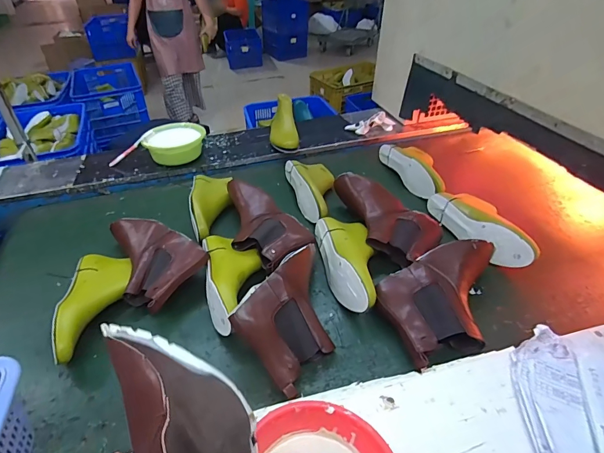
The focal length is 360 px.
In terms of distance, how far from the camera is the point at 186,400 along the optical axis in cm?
39.5

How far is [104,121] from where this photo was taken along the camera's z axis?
2132 millimetres

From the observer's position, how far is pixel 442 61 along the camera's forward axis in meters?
1.07

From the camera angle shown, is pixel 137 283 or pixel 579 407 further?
pixel 137 283

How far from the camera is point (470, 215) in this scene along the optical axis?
859mm

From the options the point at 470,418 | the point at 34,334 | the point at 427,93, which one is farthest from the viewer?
the point at 427,93

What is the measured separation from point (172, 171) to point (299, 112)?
1035 mm

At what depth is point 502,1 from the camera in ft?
2.78

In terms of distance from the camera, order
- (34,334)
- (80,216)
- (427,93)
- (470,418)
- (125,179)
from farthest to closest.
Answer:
1. (427,93)
2. (125,179)
3. (80,216)
4. (34,334)
5. (470,418)

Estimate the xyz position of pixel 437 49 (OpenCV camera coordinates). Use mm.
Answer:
(375, -500, 1075)

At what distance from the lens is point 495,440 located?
51.6 centimetres

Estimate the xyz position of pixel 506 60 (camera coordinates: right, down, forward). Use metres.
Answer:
(0.453, -0.373, 0.869)

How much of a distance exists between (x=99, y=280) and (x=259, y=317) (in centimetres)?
35.3

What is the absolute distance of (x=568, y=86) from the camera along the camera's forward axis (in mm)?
761

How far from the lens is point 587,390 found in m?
0.58

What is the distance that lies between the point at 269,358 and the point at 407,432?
8.50 inches

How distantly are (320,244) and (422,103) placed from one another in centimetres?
66.1

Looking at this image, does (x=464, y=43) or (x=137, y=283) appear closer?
(x=137, y=283)

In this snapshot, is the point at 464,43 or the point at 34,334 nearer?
the point at 34,334

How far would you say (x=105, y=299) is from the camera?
26.08 inches

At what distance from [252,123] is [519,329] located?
1.52m

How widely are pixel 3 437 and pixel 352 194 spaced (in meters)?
0.78

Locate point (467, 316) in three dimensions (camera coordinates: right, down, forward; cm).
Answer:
(27.8, 15.4, 65.2)
